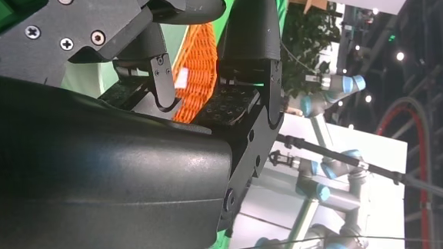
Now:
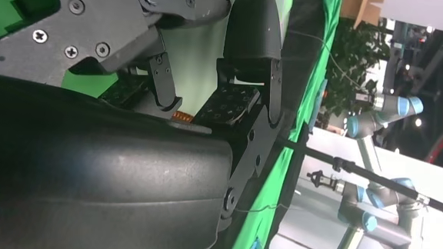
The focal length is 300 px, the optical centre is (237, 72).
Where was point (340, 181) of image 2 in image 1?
[296, 158]
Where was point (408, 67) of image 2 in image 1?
[357, 47]
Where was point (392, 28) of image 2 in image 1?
[342, 11]
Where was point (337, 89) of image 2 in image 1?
[293, 72]
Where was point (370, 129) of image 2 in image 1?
[321, 108]
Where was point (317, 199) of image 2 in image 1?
[275, 176]
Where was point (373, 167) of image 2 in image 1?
[325, 143]
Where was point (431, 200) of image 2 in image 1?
[370, 165]
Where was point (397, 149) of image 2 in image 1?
[351, 125]
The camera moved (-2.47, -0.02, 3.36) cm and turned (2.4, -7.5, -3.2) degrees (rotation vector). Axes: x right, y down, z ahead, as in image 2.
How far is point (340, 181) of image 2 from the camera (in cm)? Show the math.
Same point in image 1: (296, 158)
Lens distortion: small
With the camera's turn undone = (296, 158) rotated by (-2.4, 7.5, 3.2) degrees = (334, 179)
Shift in x = 334 - 340 = -6 px, too small to triangulate
Depth ~ 146.8 cm
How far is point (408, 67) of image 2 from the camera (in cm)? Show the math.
Same point in image 1: (357, 47)
Lens distortion: small
With the camera's turn undone = (357, 47) rotated by (-2.4, 7.5, 3.2) degrees = (406, 67)
Shift in x = 406 - 408 = -2 px, too small to triangulate
Depth ~ 519.5 cm
